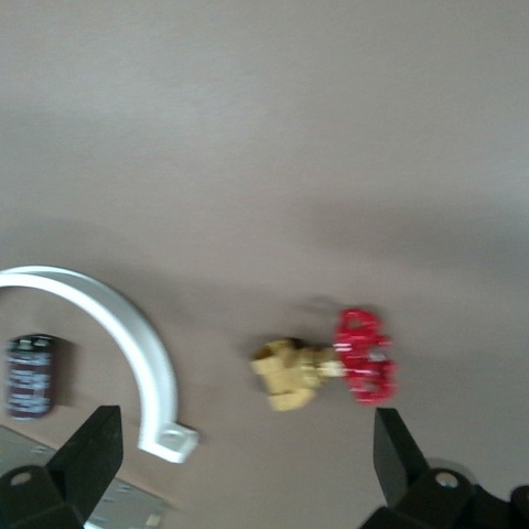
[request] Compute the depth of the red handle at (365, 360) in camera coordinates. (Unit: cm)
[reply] roughly 21.3 centimeters
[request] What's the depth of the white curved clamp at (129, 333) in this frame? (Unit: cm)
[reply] roughly 24.3 centimeters
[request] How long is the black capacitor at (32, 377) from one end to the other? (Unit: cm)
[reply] roughly 5.1 centimeters
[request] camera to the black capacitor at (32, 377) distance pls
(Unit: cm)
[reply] roughly 25.5 centimeters
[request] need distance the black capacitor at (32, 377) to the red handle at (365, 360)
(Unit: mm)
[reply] roughly 196 millimeters
